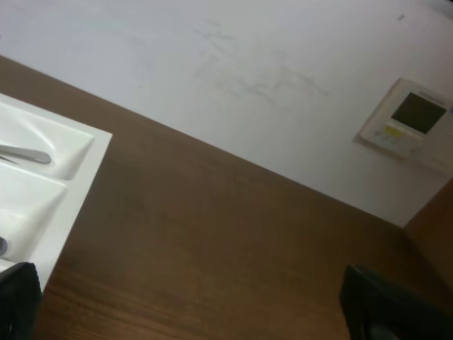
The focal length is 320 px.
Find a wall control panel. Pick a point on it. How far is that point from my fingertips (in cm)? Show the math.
Where the fingertips would meet: at (185, 279), depth ≈ 9.5 cm
Wall control panel: at (419, 120), depth ≈ 58.8 cm
Ahead = object depth - fingertip depth = 58.8 - 9.5 = 49.3 cm
Right of the fingertips ≈ 43.6 cm
Down from the fingertips ≈ -11.4 cm
Distance = √(ahead² + right² + down²) = √(49.3² + 43.6² + (-11.4)²) = 66.8 cm
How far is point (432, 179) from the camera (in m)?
0.645
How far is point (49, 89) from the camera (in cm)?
54.1
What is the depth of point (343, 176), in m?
0.653
